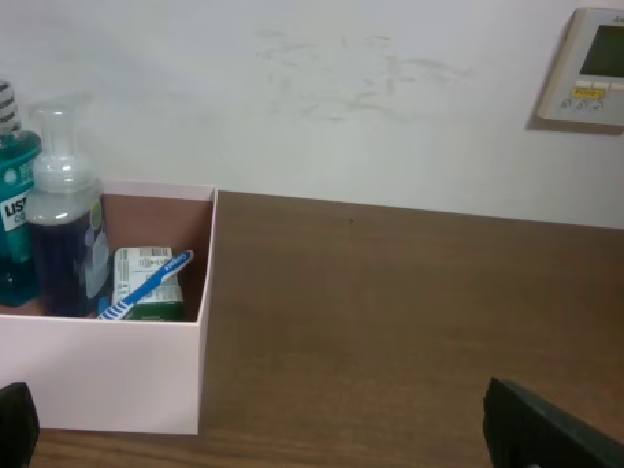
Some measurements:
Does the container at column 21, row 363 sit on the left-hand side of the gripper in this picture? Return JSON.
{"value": true}
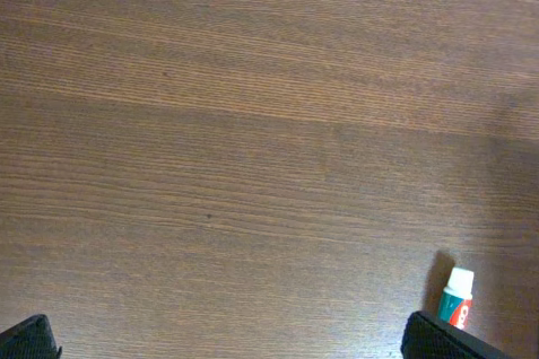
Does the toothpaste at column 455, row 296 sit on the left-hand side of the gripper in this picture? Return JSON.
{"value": false}
